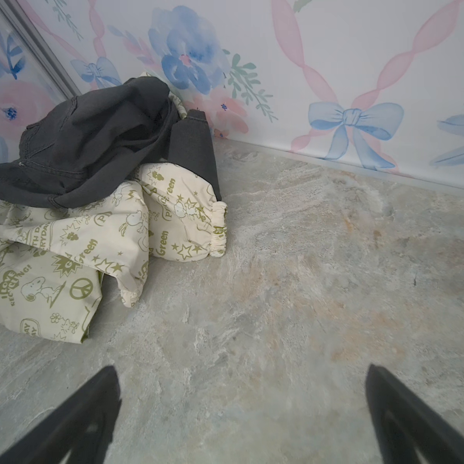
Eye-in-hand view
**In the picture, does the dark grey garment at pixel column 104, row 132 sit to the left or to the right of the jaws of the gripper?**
left

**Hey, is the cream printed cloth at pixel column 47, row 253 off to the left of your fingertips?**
yep

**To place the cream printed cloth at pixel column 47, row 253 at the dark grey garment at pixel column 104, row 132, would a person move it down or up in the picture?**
up

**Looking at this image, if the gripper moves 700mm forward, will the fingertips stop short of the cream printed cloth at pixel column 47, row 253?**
nope

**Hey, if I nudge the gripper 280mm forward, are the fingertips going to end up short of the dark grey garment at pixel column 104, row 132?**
yep

